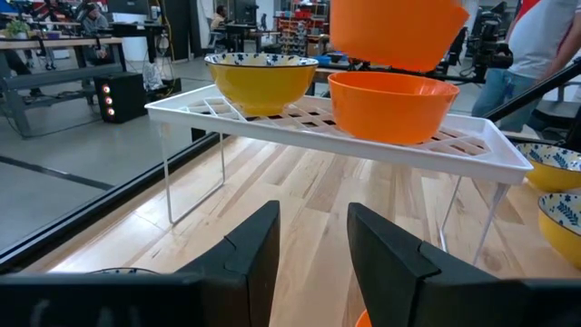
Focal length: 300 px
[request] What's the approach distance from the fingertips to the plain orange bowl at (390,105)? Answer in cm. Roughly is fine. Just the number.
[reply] 14
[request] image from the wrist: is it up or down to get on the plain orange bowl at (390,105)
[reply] up
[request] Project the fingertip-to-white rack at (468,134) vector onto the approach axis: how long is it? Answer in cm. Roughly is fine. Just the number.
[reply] 20
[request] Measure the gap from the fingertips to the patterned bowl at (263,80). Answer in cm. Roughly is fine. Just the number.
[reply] 20
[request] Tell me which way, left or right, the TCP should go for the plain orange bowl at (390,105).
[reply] right
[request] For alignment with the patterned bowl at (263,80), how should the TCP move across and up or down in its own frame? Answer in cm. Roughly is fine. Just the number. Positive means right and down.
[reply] [-4, -4]
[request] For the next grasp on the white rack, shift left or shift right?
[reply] right
